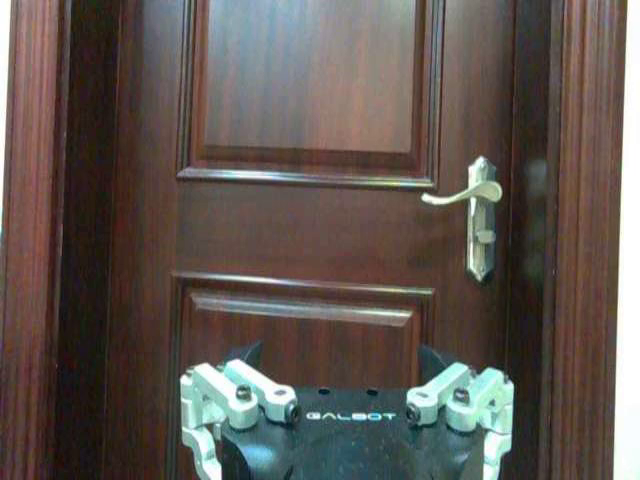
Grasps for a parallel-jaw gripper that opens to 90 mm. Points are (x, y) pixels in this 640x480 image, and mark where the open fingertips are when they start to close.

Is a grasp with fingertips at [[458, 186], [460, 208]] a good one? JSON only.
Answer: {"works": true}

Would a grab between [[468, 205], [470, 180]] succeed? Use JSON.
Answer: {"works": true}

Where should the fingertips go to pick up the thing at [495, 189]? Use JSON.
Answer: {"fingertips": [[456, 184], [457, 210]]}

